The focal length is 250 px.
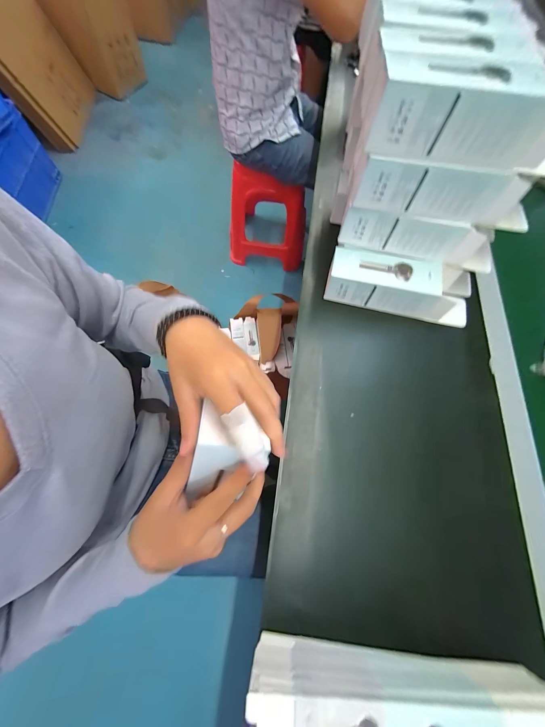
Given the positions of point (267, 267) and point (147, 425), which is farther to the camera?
point (267, 267)

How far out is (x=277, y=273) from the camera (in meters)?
1.399

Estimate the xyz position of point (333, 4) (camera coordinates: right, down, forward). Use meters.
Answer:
(0.137, -0.811, 0.555)

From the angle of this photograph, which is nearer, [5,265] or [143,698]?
[5,265]

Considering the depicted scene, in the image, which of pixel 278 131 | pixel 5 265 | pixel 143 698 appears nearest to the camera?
pixel 5 265

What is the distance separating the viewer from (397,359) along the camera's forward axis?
459mm

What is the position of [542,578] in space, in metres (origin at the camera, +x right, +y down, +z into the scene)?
(0.293, 0.234, 0.266)

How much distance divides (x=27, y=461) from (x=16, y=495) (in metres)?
0.022

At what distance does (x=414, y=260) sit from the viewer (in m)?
0.380

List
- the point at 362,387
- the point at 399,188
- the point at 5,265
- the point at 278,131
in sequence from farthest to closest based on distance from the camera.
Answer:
the point at 278,131, the point at 362,387, the point at 399,188, the point at 5,265

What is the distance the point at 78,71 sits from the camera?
63.57 inches

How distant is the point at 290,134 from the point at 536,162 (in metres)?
0.820

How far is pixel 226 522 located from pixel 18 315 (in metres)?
0.222

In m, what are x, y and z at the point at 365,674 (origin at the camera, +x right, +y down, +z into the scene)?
(0.085, 0.284, 0.224)

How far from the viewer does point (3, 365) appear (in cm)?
16.1

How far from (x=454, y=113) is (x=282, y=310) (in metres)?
0.906

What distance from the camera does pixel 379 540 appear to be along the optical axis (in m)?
0.373

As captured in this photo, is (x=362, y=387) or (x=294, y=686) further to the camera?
(x=362, y=387)

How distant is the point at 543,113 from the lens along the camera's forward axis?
0.759 feet

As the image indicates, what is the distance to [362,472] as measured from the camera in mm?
442

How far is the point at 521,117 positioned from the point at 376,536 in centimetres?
52.5

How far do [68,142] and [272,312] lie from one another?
183.1cm

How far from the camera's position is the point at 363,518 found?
397 millimetres
